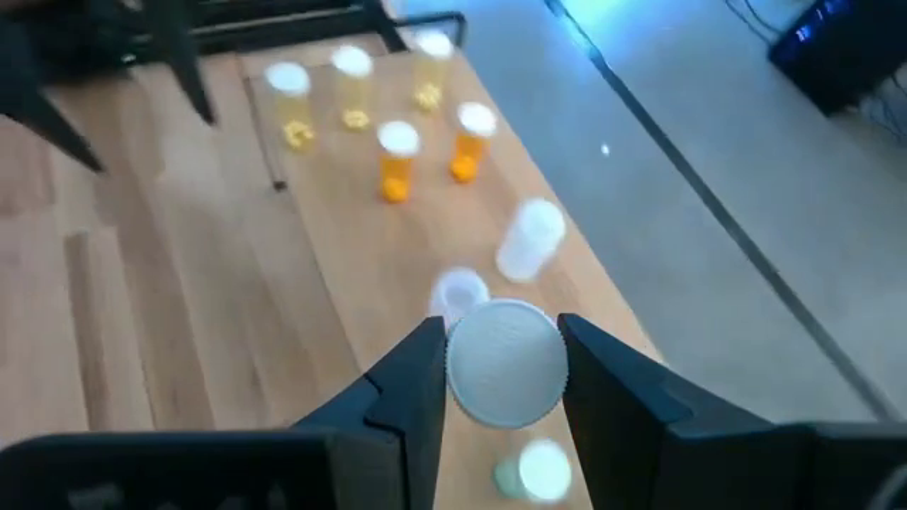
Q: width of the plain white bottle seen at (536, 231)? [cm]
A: About 3 centimeters across.
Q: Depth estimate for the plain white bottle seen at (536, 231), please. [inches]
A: About 11 inches from the camera.
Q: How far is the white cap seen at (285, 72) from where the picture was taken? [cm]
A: About 31 centimeters.
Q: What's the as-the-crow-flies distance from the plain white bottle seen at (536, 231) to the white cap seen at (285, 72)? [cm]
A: About 20 centimeters, straight-line.
